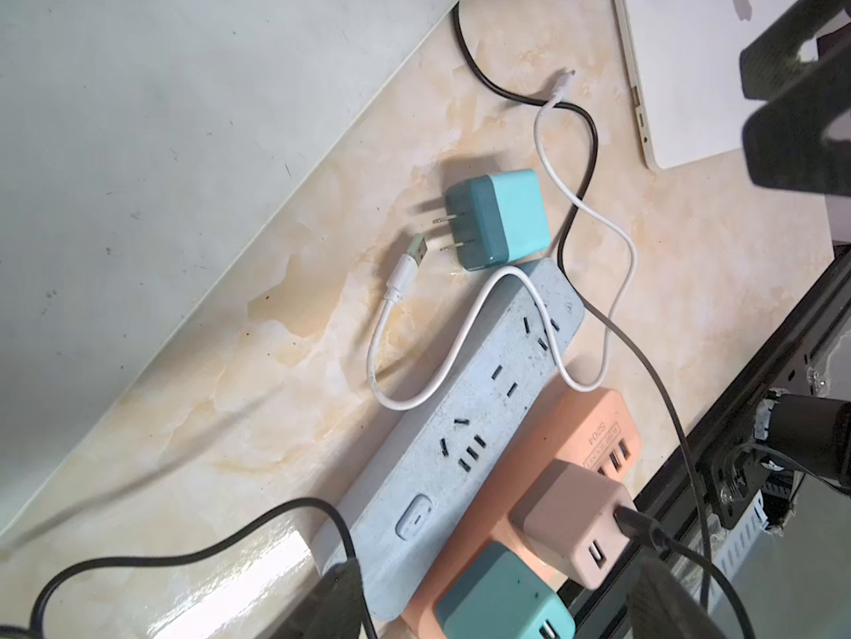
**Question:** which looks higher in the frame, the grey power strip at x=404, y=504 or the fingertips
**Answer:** the grey power strip at x=404, y=504

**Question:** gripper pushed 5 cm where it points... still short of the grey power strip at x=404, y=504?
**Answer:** yes

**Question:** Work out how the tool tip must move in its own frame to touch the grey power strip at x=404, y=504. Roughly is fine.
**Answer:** 4 cm to the left, 5 cm down, 8 cm forward

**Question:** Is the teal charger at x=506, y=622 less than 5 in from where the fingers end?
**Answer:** yes

